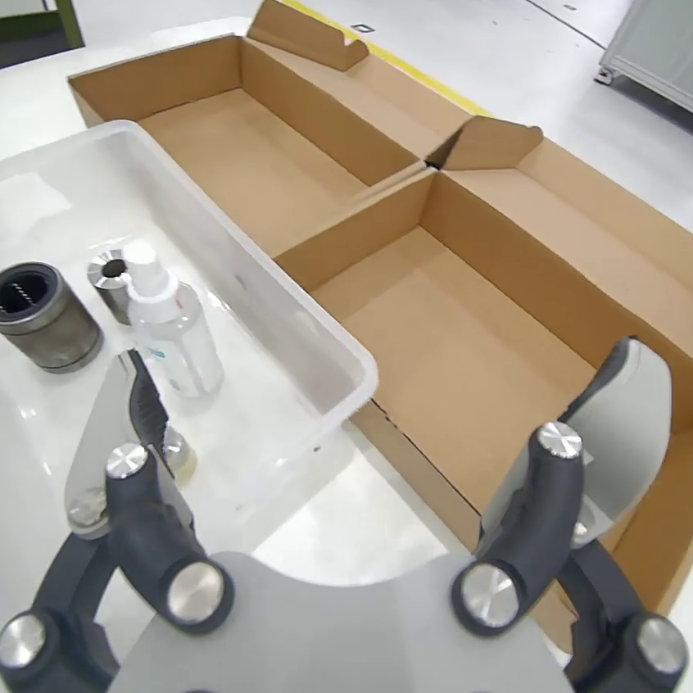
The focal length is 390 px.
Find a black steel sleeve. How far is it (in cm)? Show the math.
Pixel: (42, 312)
Endpoints: (16, 347), (70, 289)
Apparent size = sqrt((70 - 16)^2 + (347 - 289)^2) = 79 px
Real size: about 5.1 cm
Distance = focal length * real size / apparent size = 390 * 5.1 / 79 = 25.2 cm
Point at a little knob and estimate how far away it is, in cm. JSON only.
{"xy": [180, 459], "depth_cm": 25.4}
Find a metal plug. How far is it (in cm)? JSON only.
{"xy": [111, 278], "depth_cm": 28.6}
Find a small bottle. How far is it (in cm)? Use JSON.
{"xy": [172, 325], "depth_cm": 21.6}
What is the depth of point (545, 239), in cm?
34.2
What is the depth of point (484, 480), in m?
0.283
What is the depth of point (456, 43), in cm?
237.0
